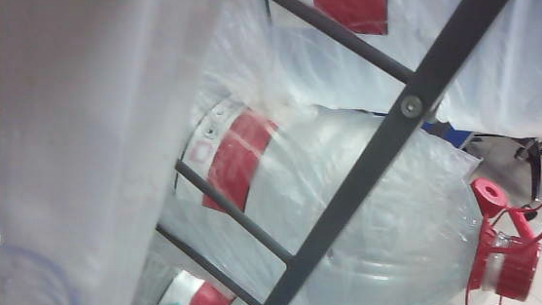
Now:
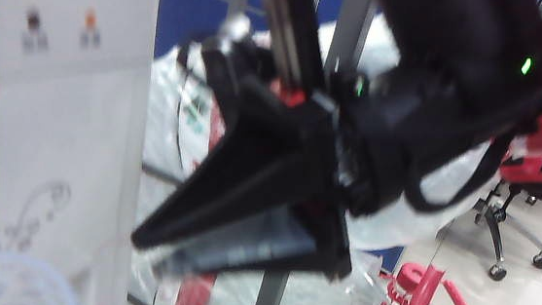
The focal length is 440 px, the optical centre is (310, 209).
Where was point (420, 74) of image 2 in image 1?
out of view
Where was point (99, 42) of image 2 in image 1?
out of view
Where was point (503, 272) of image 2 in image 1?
[534, 213]
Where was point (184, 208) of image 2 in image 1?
moved
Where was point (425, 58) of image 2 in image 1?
out of view
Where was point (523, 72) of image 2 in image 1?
out of view
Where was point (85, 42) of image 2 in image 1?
out of view
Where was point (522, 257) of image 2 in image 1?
out of view
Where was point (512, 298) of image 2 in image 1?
hidden
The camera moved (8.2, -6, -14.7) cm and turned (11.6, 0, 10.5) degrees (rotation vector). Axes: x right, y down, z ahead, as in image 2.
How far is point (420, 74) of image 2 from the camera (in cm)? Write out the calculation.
In image 1: out of view, so can't triangulate
Depth by eye ~ 20.9 cm
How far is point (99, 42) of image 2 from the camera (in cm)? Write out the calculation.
In image 1: out of view, so can't triangulate
Depth by eye ~ 18.0 cm
